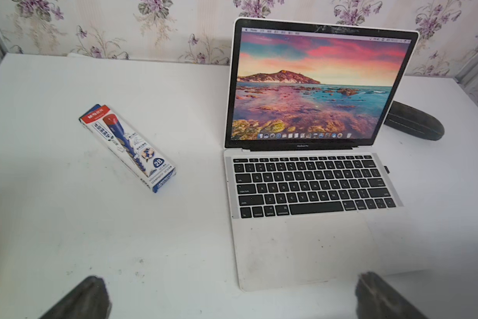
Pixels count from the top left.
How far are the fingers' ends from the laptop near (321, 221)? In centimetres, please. 35.6 cm
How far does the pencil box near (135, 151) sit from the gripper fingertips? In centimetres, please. 37.0 cm
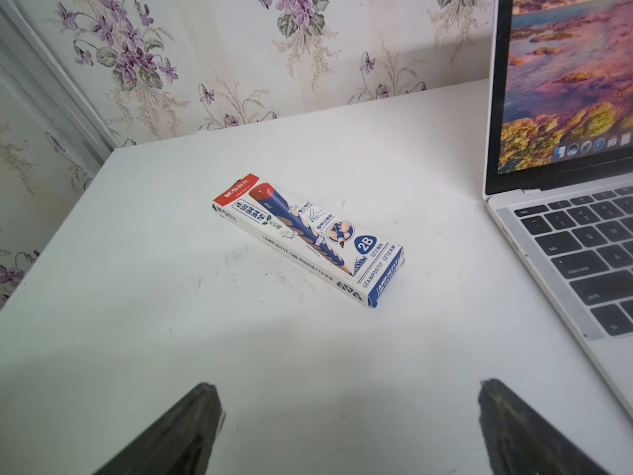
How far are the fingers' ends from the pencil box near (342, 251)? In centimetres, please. 11.9 cm
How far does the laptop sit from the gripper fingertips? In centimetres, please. 28.0 cm
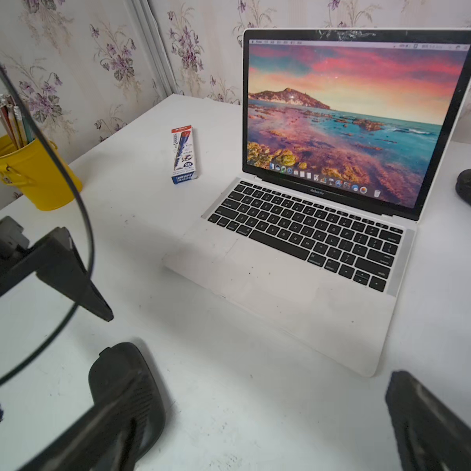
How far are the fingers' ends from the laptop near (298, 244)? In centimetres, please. 28.9 cm
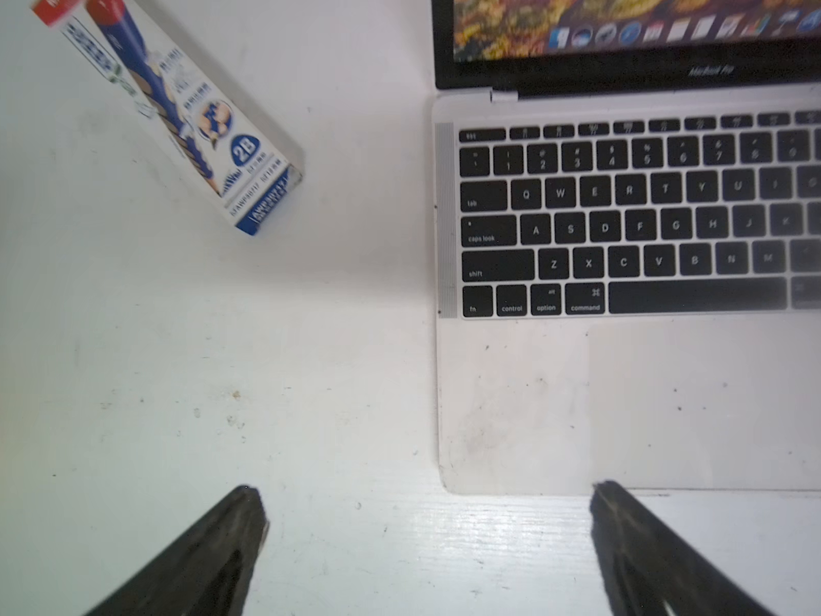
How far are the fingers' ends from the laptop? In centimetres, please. 21.4 cm
